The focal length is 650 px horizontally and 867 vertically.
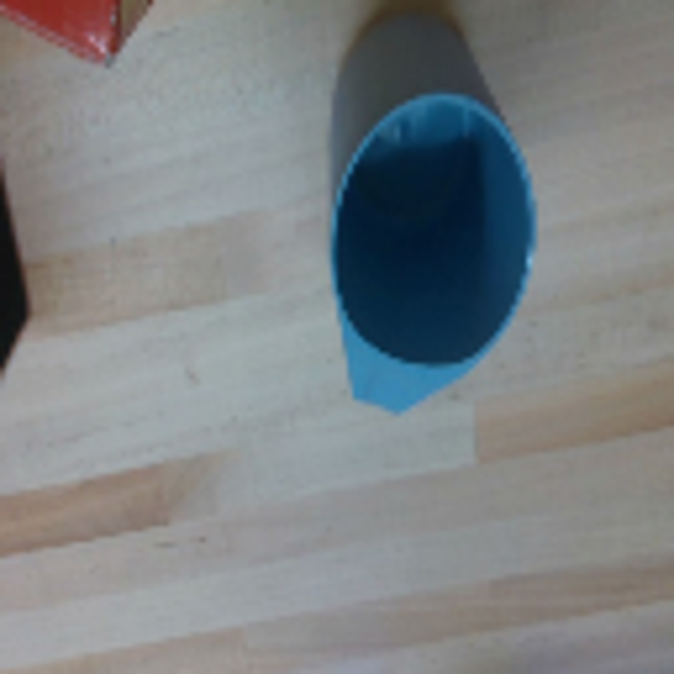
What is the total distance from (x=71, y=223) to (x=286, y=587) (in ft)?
0.709

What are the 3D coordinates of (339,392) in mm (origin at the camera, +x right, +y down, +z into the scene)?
(1, 25, 376)

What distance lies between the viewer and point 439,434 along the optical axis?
1.269 ft

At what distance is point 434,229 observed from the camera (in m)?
0.335

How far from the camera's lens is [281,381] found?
37.3 centimetres

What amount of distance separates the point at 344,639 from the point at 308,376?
157 millimetres

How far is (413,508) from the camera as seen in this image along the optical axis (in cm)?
40.6

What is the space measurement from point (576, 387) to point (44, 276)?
0.298 metres

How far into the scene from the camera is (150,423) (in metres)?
0.382

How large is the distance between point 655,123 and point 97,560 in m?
0.374

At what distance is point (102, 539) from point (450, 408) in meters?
0.226

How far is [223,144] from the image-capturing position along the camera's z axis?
32.5 centimetres

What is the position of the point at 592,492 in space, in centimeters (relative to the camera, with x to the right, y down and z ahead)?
(15.6, 7.2, 40.2)

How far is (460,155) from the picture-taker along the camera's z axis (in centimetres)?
33.5

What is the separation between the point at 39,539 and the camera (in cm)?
41.2

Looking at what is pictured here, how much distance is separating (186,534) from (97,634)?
0.307 feet

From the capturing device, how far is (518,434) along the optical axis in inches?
15.26

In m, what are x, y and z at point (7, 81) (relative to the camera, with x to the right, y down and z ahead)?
(-0.158, -0.091, 0.313)
